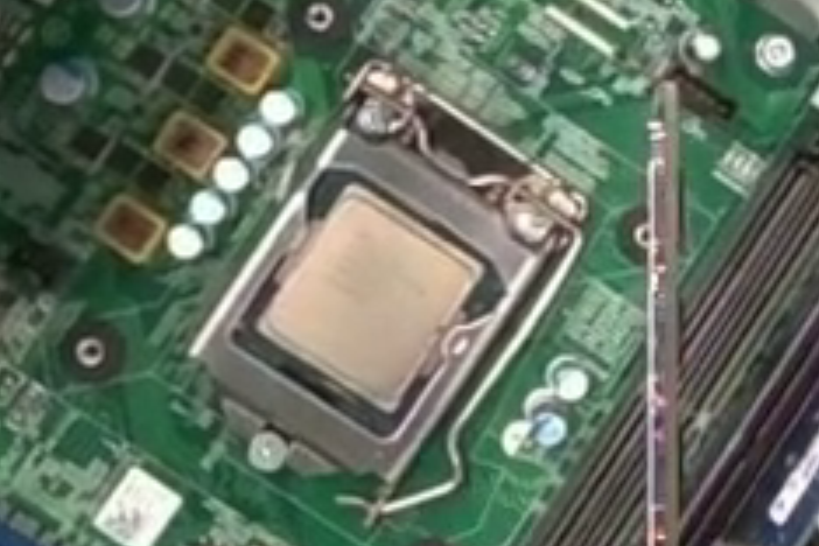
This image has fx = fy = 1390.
Question: Relative to the motherboard at pixel (117,390), is the camera's pointing error a leftward one?
Answer: no

Question: If the photo were mistakenly rotated 180 degrees and then flipped left-to-right, which side of centre would the motherboard at pixel (117,390) be on, left or right?
Answer: left

